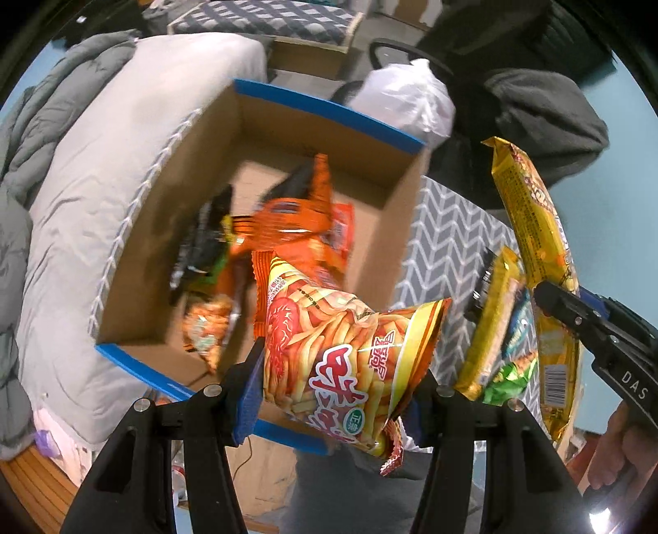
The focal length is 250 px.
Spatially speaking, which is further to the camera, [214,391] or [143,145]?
[143,145]

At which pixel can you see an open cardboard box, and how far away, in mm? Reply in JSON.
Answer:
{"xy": [173, 197], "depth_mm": 209}

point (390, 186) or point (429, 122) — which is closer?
point (390, 186)

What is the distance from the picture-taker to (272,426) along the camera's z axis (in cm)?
17.3

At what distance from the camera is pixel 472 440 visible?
0.163 feet

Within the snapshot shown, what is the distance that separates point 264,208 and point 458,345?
0.992ft

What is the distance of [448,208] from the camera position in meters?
0.336

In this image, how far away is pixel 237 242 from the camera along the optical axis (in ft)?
0.727

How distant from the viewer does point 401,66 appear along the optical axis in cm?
44.4

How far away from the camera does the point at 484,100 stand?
0.423 meters

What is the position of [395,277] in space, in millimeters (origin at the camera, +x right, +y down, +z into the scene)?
(53, 1, 192)

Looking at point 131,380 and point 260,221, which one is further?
point 131,380

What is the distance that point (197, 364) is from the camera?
0.242 m

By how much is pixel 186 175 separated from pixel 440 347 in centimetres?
36.8

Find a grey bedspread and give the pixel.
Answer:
(82,206)

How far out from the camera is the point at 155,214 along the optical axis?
7.51 inches

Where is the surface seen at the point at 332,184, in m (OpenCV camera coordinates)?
(0.007, -0.117, 0.308)

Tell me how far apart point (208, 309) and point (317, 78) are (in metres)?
1.522

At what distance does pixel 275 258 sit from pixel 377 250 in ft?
0.565
